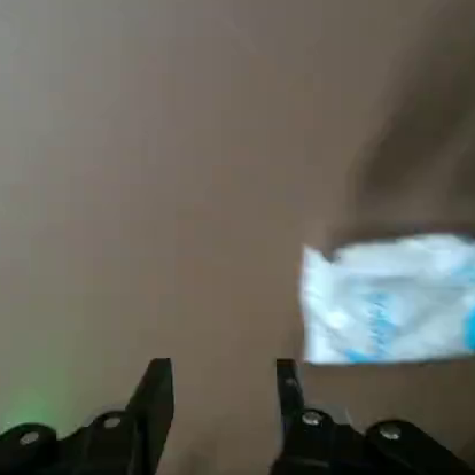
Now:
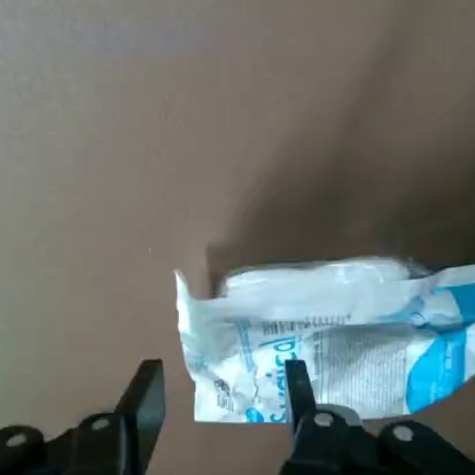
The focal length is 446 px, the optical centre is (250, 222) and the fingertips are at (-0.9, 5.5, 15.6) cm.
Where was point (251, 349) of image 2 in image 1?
[355, 303]
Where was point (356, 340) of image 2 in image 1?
[429, 292]
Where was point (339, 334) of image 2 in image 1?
[417, 288]
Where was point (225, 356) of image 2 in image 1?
[334, 305]
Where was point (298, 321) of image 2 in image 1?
[390, 280]
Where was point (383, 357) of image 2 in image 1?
[448, 305]
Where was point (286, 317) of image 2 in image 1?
[380, 278]
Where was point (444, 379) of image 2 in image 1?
out of view
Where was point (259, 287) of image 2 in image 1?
[362, 257]
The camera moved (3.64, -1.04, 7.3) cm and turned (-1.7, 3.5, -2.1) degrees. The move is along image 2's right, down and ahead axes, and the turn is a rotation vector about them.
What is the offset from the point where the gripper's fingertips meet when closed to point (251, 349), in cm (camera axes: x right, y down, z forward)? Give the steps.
Match in image 1: (355, 303)
Lens distortion: small
Without the rotation = (355, 303) rotated by (1.7, -3.5, 2.1) degrees = (323, 292)
Disparity in x = 323 - 251 = 72 px
Pixels from centre = 323 - 250 = 73 px
Depth = (focal length * move right - pixels from centre * move ahead) / disparity = (446 * 3.64 - 73 * 7.3) / 72 = (1623.44 - 532.9) / 72 = 1090.54 / 72 = 15.1 cm
Right of the camera = (x - centre x) * depth / focal length = (251 - 250) * 15.1 / 446 = 0.0 cm
Down from the camera = (y - centre y) * depth / focal length = (349 - 222) * 15.1 / 446 = 4.3 cm
From the fingertips = (right, down, depth) - fingertips = (0.0, 4.3, 15.1) - (-0.9, 5.5, 15.6) = (0.9, -1.2, -0.5) cm
Would closing now pinch that exact spot? maybe
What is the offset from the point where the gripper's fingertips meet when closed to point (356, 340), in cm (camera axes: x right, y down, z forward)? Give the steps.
Match in image 1: (429, 292)
Lens distortion: small
Without the rotation = (429, 292) rotated by (1.7, -3.5, 2.1) degrees = (395, 283)
Disparity in y = 283 - 340 = -57 px
Pixels from centre = 283 - 222 = 61 px
Depth = (focal length * move down - pixels from centre * move ahead) / disparity = (446 * (-1.04) - 61 * 7.3) / (-57) = (-463.84 - 445.3) / (-57) = -909.14 / (-57) = 15.9 cm
Right of the camera = (x - centre x) * depth / focal length = (356 - 250) * 15.9 / 446 = 3.8 cm
Down from the camera = (y - centre y) * depth / focal length = (340 - 222) * 15.9 / 446 = 4.2 cm
From the fingertips = (right, down, depth) - fingertips = (3.8, 4.2, 15.9) - (-0.9, 5.5, 15.6) = (4.7, -1.3, 0.3) cm
Would closing now pinch that exact spot? maybe
